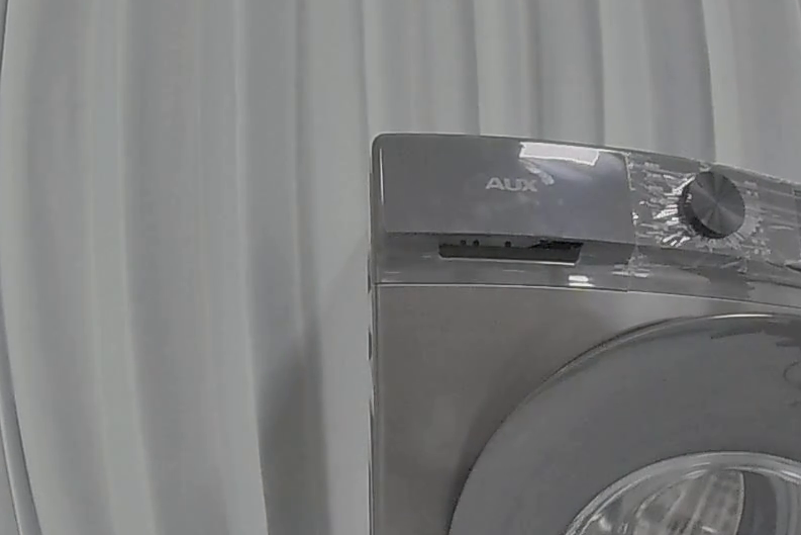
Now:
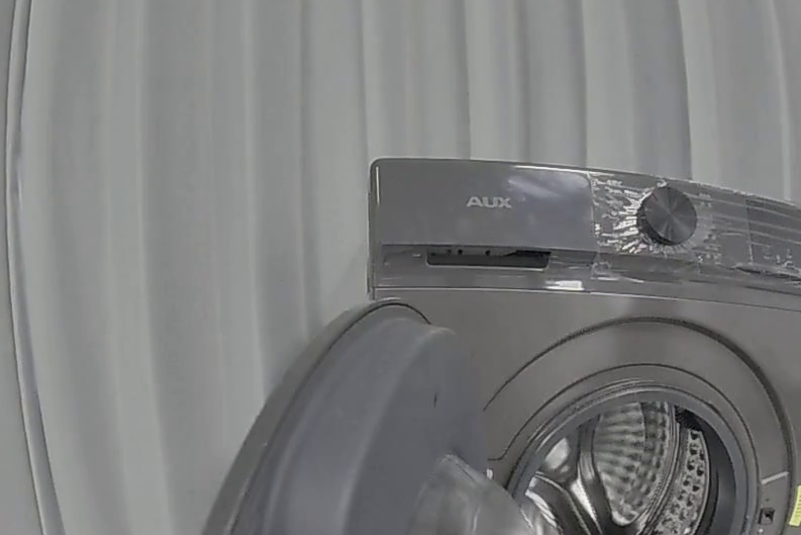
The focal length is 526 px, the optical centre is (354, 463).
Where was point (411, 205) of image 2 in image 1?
[420, 187]
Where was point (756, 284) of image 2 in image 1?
out of view
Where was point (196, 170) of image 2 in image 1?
[183, 158]
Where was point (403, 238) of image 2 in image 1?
[410, 224]
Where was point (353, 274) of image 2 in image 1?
[353, 271]
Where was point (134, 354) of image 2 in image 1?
[116, 357]
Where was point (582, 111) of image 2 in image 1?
[599, 97]
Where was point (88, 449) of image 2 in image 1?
[69, 459]
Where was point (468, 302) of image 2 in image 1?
[486, 301]
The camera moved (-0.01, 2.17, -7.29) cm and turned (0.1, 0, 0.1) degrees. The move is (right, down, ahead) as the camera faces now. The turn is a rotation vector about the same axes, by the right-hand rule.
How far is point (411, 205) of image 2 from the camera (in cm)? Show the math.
Same point in image 1: (420, 187)
Lens distortion: too large to triangulate
Depth ~ 46.5 cm
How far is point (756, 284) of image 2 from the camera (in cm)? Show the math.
Same point in image 1: out of view, so can't triangulate
Depth ~ 47.2 cm
